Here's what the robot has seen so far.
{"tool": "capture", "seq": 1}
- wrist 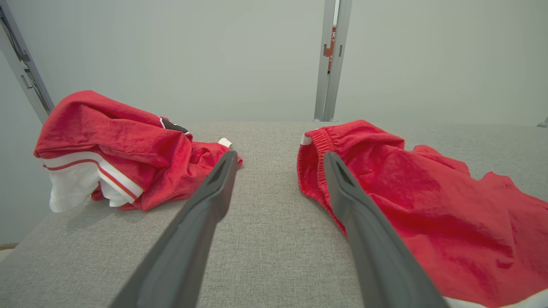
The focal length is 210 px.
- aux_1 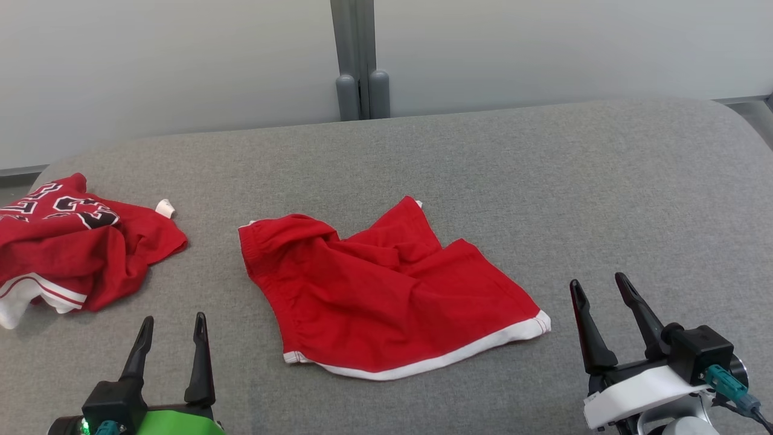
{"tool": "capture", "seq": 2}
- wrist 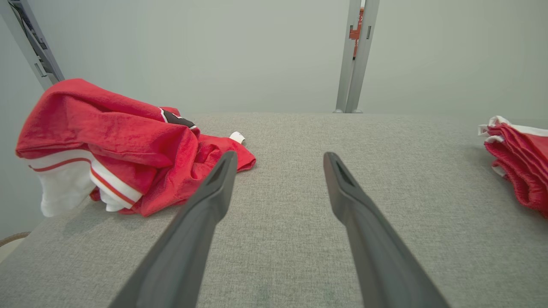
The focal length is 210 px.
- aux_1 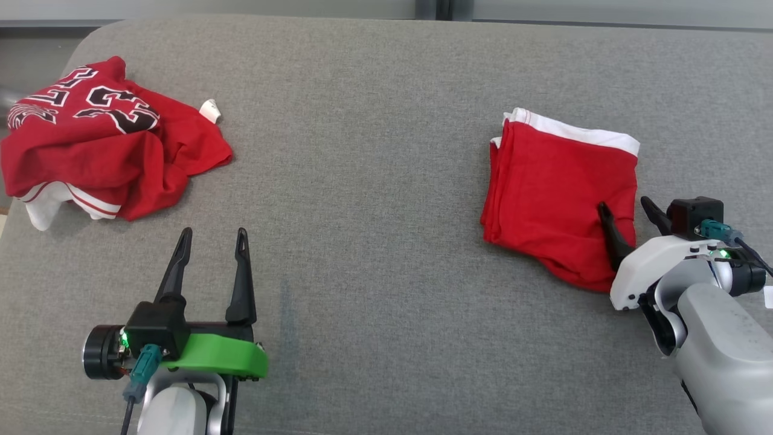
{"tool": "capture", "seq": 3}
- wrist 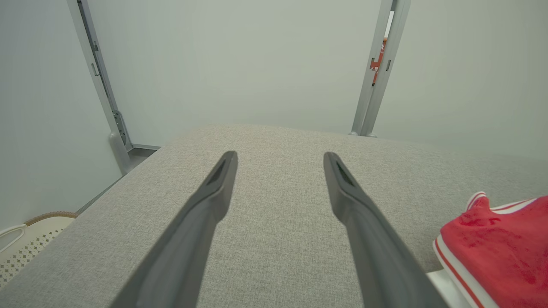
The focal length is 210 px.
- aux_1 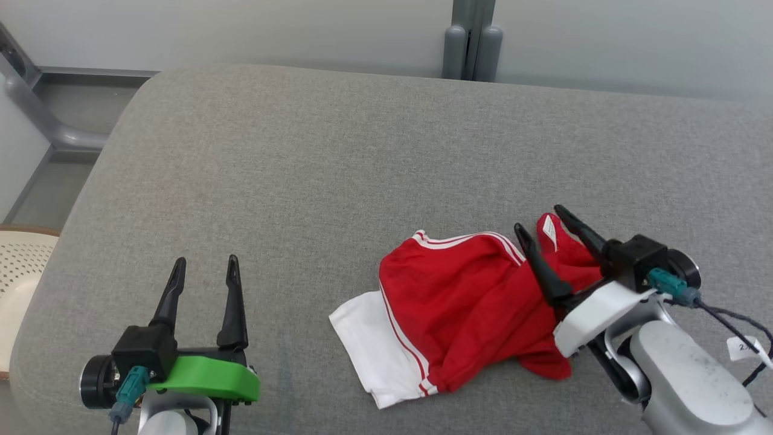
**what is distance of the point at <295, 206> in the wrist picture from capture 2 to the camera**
8.7 in

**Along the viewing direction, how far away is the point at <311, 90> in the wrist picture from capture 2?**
27.7 in

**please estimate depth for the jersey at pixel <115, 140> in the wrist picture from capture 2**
7.0 in

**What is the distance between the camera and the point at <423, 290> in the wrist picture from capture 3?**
1.9 in

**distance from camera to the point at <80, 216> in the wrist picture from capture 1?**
9.8 in

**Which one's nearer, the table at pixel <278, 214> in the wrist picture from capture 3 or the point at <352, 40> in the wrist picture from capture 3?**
the table at pixel <278, 214> in the wrist picture from capture 3

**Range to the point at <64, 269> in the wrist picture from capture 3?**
7.8 in

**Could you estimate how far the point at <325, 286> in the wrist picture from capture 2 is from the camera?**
6.3 in

